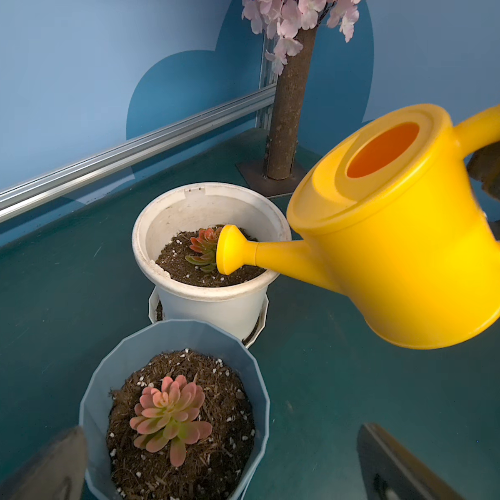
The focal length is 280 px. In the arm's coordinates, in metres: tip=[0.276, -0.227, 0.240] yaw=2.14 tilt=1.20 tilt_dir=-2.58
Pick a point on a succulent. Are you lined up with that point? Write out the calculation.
Succulent: pixel (168, 408)
Going straight down, the gripper lands at: (218, 497)
Gap right in the image ≈ -0.040 m
Gap up in the image ≈ 0.045 m
Image right, in the arm's axes = (cos(yaw), sin(yaw)) = (cos(2.14), sin(2.14)) = (-0.539, 0.842)
Image up, in the arm's axes = (-sin(yaw), cos(yaw)) = (-0.842, -0.539)
Move = gap right × image right + gap up × image up = -0.040 × (-0.539, 0.842) + 0.045 × (-0.842, -0.539) = (-0.016, -0.058) m
New position = tip + move = (0.276, -0.227) + (-0.016, -0.058) = (0.260, -0.285) m
Distance to move = √((-0.016)² + (-0.058)²) = 0.060 m
Lined up (within 0.02 m)? 0.060 ≥ 0.02, so no
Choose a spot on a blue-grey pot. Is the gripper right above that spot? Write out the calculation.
Blue-grey pot: pixel (168, 336)
Going straight down, the gripper lands at: (218, 497)
Gap right in the image ≈ -0.047 m
Gap up in the image ≈ 0.101 m
Image right, in the arm's axes = (cos(yaw), sin(yaw)) = (cos(2.14), sin(2.14)) = (-0.539, 0.842)
Image up, in the arm's axes = (-sin(yaw), cos(yaw)) = (-0.842, -0.539)
Move = gap right × image right + gap up × image up = -0.047 × (-0.539, 0.842) + 0.101 × (-0.842, -0.539) = (-0.060, -0.094) m
New position = tip + move = (0.276, -0.227) + (-0.060, -0.094) = (0.216, -0.321) m
Distance to move = √((-0.060)² + (-0.094)²) = 0.112 m
Lined up (within 0.02 m)? 0.112 ≥ 0.02, so no
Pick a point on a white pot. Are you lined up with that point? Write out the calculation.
White pot: pixel (198, 205)
Going straight down, the gripper lands at: (218, 497)
Gap right in the image ≈ -0.028 m
Gap up in the image ≈ 0.257 m
Image right, in the arm's axes = (cos(yaw), sin(yaw)) = (cos(2.14), sin(2.14)) = (-0.539, 0.842)
Image up, in the arm's axes = (-sin(yaw), cos(yaw)) = (-0.842, -0.539)
Move = gap right × image right + gap up × image up = -0.028 × (-0.539, 0.842) + 0.257 × (-0.842, -0.539) = (-0.201, -0.162) m
New position = tip + move = (0.276, -0.227) + (-0.201, -0.162) = (0.075, -0.389) m
Distance to move = √((-0.201)² + (-0.162)²) = 0.258 m
Lined up (within 0.02 m)? 0.258 ≥ 0.02, so no
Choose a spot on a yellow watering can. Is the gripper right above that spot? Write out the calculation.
Yellow watering can: pixel (398, 245)
Going straight down, the gripper lands at: (218, 497)
Gap right in the image ≈ 0.094 m
Gap up in the image ≈ 0.082 m
Image right, in the arm's axes = (cos(yaw), sin(yaw)) = (cos(2.14), sin(2.14)) = (-0.539, 0.842)
Image up, in the arm's axes = (-sin(yaw), cos(yaw)) = (-0.842, -0.539)
Move = gap right × image right + gap up × image up = 0.094 × (-0.539, 0.842) + 0.082 × (-0.842, -0.539) = (-0.120, 0.035) m
New position = tip + move = (0.276, -0.227) + (-0.120, 0.035) = (0.156, -0.192) m
Distance to move = √((-0.120)² + 0.035²) = 0.125 m
Lined up (within 0.02 m)? 0.125 ≥ 0.02, so no
